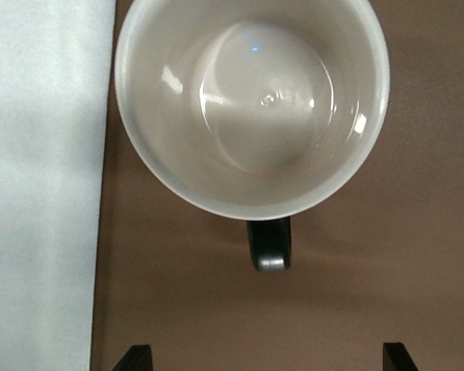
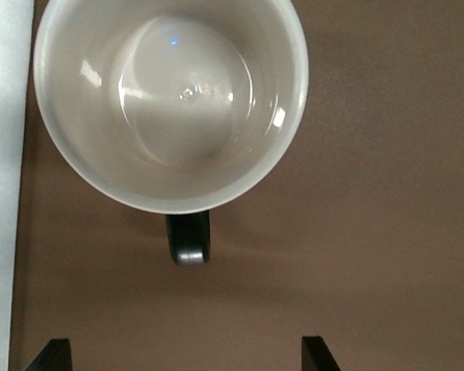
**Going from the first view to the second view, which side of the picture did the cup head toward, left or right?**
left

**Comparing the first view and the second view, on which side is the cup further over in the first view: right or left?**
right

